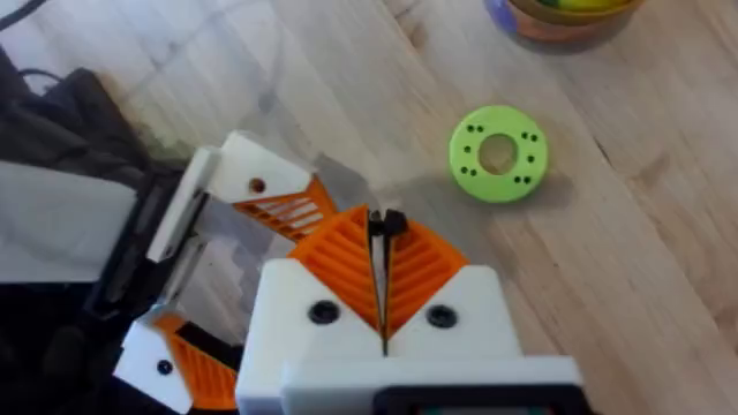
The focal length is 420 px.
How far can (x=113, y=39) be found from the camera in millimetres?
434

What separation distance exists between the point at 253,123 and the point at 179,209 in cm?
21.4

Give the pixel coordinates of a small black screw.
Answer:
[388, 221]

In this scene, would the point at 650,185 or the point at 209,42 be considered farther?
the point at 209,42

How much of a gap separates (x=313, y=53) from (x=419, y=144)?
0.451 feet

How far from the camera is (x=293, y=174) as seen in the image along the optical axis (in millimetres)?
237

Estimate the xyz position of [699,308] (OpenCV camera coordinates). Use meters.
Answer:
(0.303, 0.100, 0.392)

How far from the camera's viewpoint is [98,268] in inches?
9.05

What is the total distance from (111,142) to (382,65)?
0.933ft

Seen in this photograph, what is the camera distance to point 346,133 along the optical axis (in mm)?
416

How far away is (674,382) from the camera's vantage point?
1.308ft

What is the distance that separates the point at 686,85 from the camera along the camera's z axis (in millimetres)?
382

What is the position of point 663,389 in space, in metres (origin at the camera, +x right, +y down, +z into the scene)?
(0.275, 0.179, 0.400)

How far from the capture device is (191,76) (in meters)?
0.428

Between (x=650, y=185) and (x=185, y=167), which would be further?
(x=650, y=185)

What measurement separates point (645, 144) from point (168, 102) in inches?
18.31

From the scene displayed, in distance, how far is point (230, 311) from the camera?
44.0cm

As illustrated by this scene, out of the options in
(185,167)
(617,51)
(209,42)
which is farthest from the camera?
(209,42)
